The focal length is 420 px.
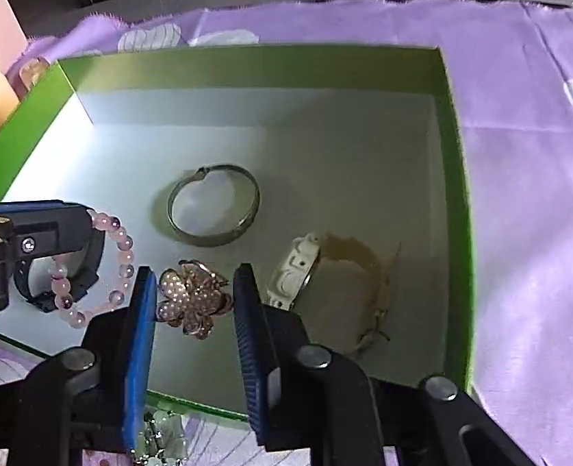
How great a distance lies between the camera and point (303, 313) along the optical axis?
22.2cm

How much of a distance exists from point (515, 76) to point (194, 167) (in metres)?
0.281

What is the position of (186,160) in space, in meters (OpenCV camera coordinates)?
(-0.071, -0.051, 0.292)

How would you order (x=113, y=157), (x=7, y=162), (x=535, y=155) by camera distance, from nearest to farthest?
(x=7, y=162) → (x=535, y=155) → (x=113, y=157)

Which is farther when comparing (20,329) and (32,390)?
(20,329)

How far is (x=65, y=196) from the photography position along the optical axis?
0.284 meters

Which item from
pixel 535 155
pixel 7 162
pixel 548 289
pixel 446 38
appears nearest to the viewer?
pixel 548 289

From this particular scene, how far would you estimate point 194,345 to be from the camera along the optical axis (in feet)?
0.715

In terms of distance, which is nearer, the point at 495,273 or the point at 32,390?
the point at 32,390

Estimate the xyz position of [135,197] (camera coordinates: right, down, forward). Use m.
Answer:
(-0.104, -0.024, 0.278)

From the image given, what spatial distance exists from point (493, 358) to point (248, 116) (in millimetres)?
224

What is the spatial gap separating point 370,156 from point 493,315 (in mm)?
130

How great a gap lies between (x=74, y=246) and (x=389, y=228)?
172 mm

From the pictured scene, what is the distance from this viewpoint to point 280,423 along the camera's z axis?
76 mm

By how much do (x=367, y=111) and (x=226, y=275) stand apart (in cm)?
13.9

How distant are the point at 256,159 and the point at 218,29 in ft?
0.633

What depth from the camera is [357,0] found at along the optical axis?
0.393 meters

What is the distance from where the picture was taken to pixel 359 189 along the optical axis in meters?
0.262

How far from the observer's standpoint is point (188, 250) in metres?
0.251

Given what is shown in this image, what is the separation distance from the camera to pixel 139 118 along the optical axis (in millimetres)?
310

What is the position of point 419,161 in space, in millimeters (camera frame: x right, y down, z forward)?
(89, -44, 268)

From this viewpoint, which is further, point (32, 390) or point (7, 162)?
point (7, 162)

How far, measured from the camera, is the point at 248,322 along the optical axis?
3.91 inches
